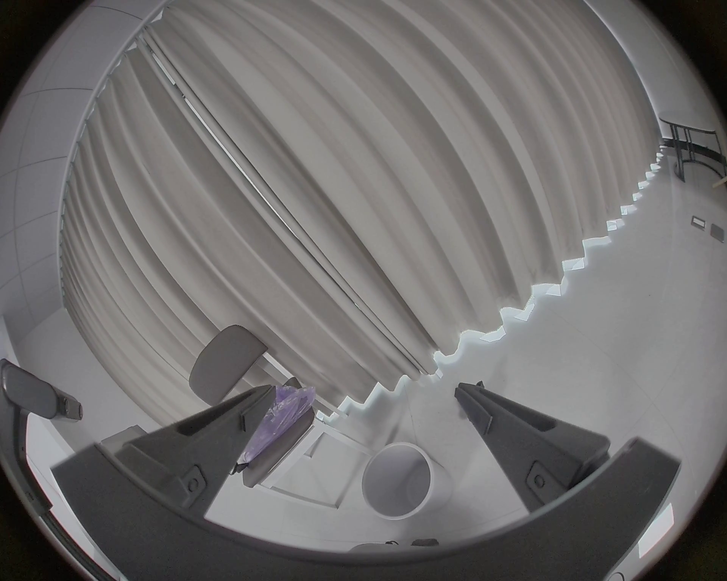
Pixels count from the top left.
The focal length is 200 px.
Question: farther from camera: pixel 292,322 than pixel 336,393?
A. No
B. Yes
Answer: A. No

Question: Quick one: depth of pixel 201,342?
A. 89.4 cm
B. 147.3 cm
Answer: A. 89.4 cm

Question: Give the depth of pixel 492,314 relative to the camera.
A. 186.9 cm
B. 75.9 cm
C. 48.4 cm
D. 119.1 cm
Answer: B. 75.9 cm

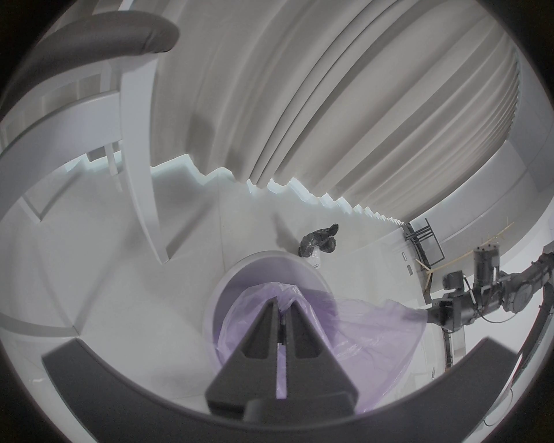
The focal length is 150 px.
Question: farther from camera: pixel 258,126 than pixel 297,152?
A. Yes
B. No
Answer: B. No

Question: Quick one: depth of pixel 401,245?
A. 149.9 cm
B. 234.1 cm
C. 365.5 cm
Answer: A. 149.9 cm

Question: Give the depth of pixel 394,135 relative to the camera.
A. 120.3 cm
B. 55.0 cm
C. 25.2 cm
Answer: B. 55.0 cm

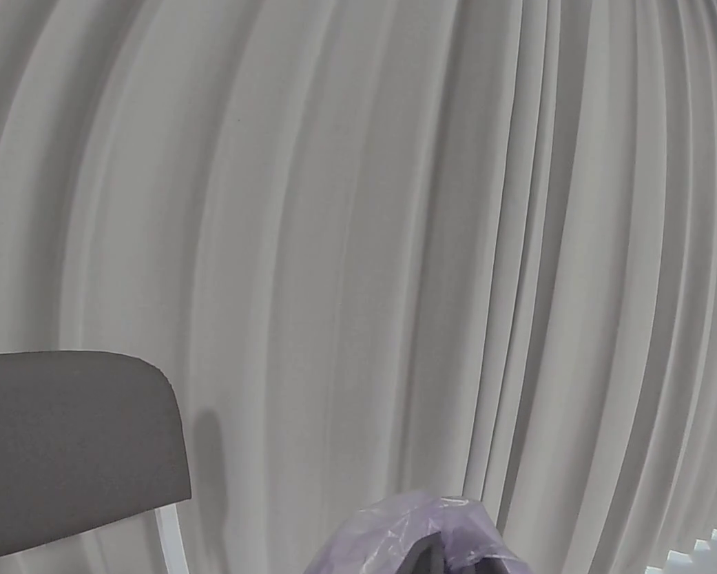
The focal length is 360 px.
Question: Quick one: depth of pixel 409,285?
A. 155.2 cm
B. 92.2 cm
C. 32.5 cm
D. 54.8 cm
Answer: D. 54.8 cm

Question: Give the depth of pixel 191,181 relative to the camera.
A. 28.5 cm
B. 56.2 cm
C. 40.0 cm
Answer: B. 56.2 cm

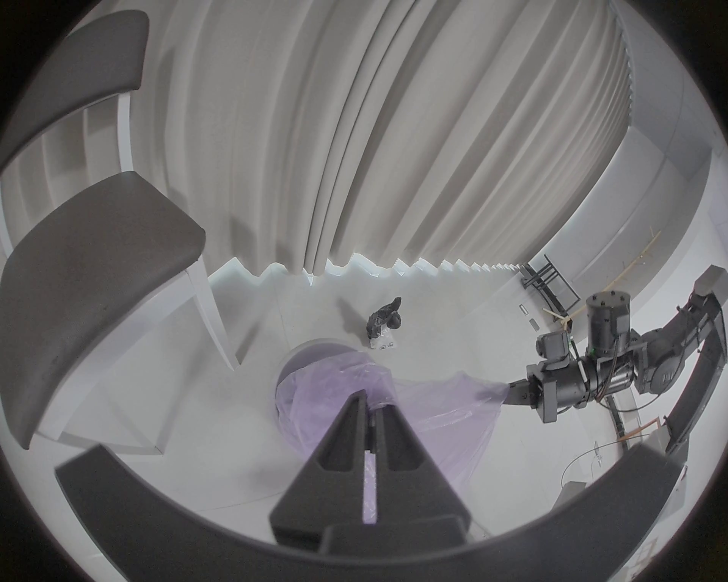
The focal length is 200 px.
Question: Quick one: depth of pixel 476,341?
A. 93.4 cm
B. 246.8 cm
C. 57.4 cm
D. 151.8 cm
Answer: A. 93.4 cm

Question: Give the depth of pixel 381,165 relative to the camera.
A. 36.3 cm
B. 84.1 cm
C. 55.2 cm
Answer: C. 55.2 cm

